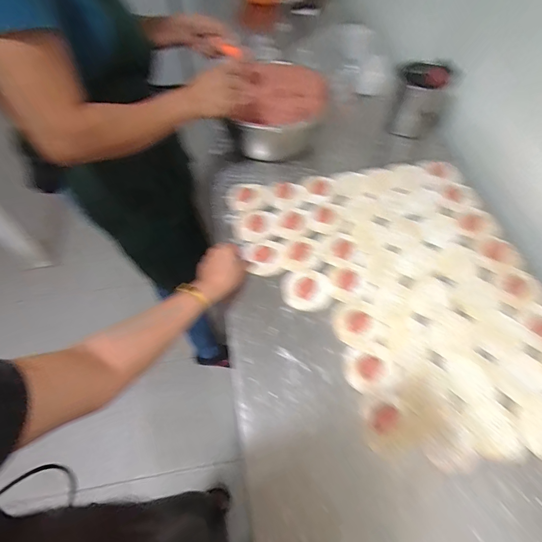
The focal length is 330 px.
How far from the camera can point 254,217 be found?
2.269 ft

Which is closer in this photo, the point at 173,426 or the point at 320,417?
the point at 320,417

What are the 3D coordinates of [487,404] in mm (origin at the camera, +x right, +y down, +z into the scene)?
(330, 204, 496)

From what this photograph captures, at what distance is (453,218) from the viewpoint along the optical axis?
0.687 m

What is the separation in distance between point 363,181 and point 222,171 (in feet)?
1.107

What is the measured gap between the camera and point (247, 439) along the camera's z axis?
1.551ft

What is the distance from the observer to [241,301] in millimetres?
582

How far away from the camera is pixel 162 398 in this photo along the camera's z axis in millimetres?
1233

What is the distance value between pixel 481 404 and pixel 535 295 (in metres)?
0.244

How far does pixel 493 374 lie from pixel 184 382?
1.064 metres

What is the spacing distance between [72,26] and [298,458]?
2.364ft

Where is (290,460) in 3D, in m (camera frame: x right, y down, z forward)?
(0.028, 0.269, 0.462)

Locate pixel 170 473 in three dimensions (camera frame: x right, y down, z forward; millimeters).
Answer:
(-338, 679, 1092)

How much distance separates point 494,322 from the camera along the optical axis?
0.566m

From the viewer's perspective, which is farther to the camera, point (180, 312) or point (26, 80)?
point (26, 80)

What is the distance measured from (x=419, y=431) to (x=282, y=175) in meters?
0.613

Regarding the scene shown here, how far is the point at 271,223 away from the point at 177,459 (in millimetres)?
925

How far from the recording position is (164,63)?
0.773 metres

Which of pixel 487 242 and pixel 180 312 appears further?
pixel 487 242

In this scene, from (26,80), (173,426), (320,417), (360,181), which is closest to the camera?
(320,417)

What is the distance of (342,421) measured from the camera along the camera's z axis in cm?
48.5

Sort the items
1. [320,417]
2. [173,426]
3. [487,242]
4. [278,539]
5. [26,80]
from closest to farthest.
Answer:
[278,539]
[320,417]
[26,80]
[487,242]
[173,426]

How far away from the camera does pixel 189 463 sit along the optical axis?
3.669 feet
